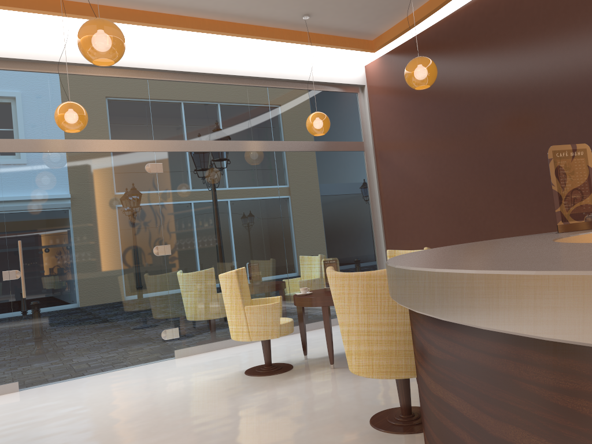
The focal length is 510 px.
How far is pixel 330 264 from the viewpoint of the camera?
526cm

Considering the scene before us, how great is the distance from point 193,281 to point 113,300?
0.96m

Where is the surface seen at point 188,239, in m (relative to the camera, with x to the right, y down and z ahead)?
(-1.32, 0.21, 6.32)

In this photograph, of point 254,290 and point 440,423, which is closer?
point 440,423

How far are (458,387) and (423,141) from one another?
6.14 metres

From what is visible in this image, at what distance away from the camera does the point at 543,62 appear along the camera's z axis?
5155mm

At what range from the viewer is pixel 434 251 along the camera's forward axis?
6.04ft

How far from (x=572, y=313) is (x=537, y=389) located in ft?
0.66

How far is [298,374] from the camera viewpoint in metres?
4.73

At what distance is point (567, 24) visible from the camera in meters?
4.86

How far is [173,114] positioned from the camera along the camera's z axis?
6.38 metres

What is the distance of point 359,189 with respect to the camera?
7688 mm

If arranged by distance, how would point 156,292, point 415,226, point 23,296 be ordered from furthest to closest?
1. point 415,226
2. point 156,292
3. point 23,296

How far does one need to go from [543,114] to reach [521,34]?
0.91 metres

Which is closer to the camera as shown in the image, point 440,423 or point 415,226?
point 440,423

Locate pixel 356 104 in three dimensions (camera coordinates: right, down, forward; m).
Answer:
(0.93, -1.78, 7.82)

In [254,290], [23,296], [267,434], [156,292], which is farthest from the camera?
[254,290]

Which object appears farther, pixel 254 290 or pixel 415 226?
pixel 415 226

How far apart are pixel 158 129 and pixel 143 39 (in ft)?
3.60

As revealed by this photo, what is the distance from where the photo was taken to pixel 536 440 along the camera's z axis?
0.84m

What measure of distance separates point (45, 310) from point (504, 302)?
221 inches

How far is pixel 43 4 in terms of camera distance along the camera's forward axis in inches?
207

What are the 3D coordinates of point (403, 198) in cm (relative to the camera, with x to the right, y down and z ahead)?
(154, -34, 730)
